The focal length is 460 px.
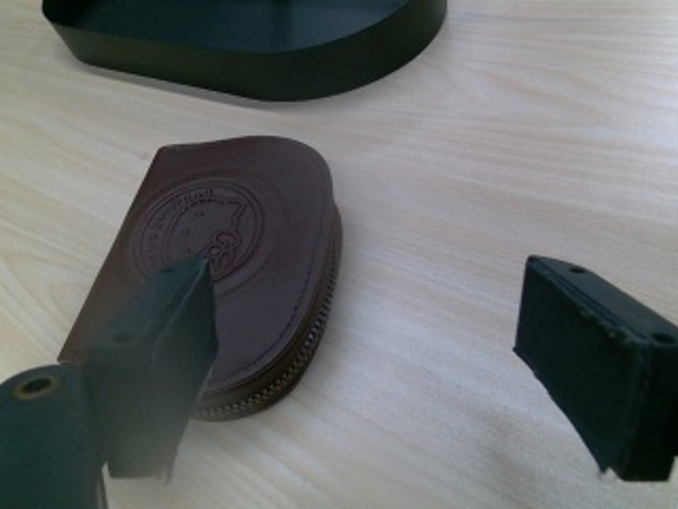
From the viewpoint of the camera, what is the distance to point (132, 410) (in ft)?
0.224

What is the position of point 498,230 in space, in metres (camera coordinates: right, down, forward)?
(0.060, -0.009, 0.175)

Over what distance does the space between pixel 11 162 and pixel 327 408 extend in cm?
24.6

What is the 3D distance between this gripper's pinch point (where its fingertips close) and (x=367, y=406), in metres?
0.053

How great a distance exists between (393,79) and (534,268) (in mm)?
172

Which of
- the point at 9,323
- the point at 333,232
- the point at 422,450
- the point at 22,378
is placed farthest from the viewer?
the point at 9,323

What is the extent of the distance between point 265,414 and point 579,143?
0.162m

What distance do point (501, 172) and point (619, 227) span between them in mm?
48

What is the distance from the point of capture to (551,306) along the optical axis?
3.42 inches

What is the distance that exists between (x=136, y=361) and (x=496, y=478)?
10.8 centimetres

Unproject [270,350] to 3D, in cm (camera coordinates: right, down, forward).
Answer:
(-2.0, 2.8, 13.5)

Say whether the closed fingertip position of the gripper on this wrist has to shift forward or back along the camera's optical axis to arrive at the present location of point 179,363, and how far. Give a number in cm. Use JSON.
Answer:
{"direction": "back", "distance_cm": 3.3}

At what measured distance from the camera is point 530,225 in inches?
6.83

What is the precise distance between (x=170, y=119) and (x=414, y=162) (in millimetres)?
144

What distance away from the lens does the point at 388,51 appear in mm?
231

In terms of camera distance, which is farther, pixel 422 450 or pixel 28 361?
pixel 28 361

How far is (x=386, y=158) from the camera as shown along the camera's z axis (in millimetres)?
207

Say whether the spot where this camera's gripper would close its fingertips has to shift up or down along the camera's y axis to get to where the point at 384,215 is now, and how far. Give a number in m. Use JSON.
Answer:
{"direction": "up", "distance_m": 0.025}

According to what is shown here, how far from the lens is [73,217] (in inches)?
8.88

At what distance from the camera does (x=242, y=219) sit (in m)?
0.165

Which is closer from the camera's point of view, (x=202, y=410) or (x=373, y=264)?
(x=202, y=410)

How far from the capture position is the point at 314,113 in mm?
234

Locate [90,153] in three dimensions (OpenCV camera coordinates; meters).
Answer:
(-0.140, -0.057, 0.253)

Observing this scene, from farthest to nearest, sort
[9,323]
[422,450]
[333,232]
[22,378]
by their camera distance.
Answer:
1. [9,323]
2. [333,232]
3. [422,450]
4. [22,378]

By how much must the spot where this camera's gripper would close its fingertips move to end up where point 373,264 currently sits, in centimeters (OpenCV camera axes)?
(0.8, -0.5, 6.4)

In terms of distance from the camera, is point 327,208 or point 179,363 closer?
point 179,363

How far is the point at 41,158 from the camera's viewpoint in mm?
261
